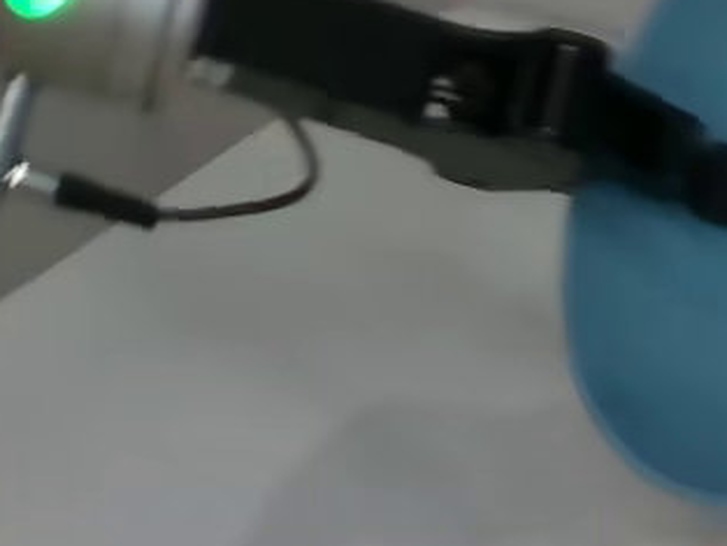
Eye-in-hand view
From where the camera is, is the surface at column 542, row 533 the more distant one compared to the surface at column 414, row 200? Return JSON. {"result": false}
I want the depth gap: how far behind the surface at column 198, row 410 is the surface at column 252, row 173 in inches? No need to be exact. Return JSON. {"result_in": 6}
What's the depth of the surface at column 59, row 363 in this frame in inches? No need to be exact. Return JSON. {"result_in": 26}
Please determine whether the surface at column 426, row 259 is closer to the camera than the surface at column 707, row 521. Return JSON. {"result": false}
